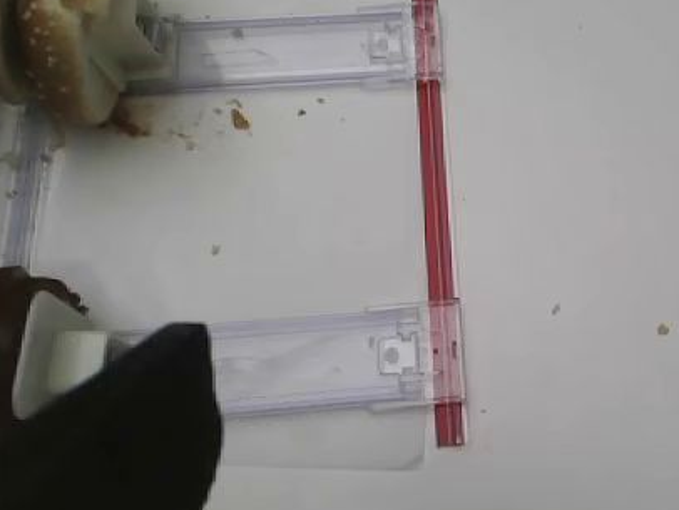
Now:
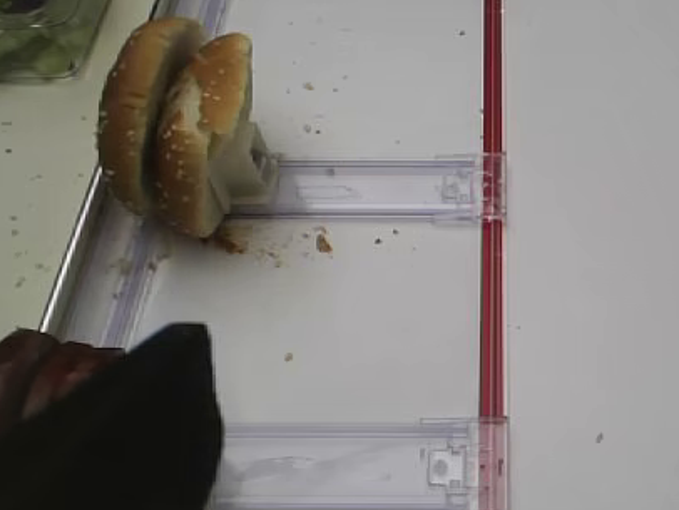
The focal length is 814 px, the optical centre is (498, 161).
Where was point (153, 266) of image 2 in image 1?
[46, 158]
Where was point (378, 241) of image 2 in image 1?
[302, 112]
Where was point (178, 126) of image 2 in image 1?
[38, 4]
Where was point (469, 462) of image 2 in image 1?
[421, 347]
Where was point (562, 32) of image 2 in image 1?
out of view
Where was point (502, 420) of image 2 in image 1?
[453, 301]
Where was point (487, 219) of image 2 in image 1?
[422, 80]
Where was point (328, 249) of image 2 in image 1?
[246, 126]
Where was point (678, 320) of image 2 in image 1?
[633, 179]
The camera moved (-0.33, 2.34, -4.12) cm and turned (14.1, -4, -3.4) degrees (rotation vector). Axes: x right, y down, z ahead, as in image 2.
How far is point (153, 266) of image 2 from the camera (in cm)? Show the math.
In image 1: (46, 158)
Lens distortion: small
Without the rotation = (46, 158) rotated by (-14.1, 4, 3.4) degrees = (103, 333)
Shift in y = 333 − 266 = 67 px
Pixels from centre = 333 − 161 = 172 px
Depth = (focal length × move down − pixels from centre × move ahead) ÷ shift = (814 × 2.34 − 172 × (-4.12)) ÷ 67 = (1904.76 − (-708.64)) ÷ 67 = 2613.4 ÷ 67 = 39.0 cm
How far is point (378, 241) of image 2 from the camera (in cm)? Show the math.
In image 1: (302, 112)
Lens distortion: small
Without the rotation = (302, 112) rotated by (-14.1, 4, 3.4) degrees = (356, 303)
Shift in y = 303 − 241 = 62 px
Pixels from centre = 303 − 161 = 142 px
Depth = (focal length × move down − pixels from centre × move ahead) ÷ shift = (814 × 2.34 − 142 × (-4.12)) ÷ 62 = (1904.76 − (-585.04)) ÷ 62 = 2489.8 ÷ 62 = 40.2 cm
